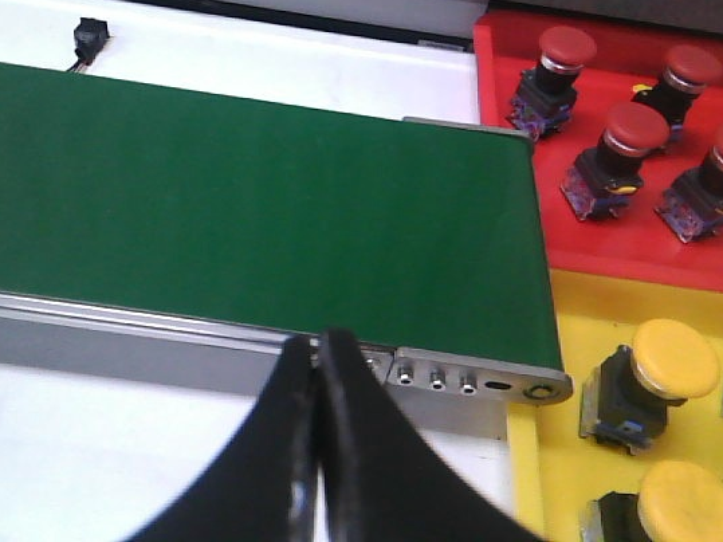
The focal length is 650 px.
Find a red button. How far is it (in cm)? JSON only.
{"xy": [564, 44], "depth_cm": 43.6}
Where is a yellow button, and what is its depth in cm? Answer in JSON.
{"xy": [676, 361], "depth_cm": 28.8}
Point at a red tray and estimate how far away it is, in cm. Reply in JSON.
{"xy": [635, 247], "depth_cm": 42.8}
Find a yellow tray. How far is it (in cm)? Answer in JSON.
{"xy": [564, 471], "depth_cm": 32.9}
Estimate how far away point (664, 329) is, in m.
0.298
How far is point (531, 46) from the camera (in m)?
0.536
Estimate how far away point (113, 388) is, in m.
0.343
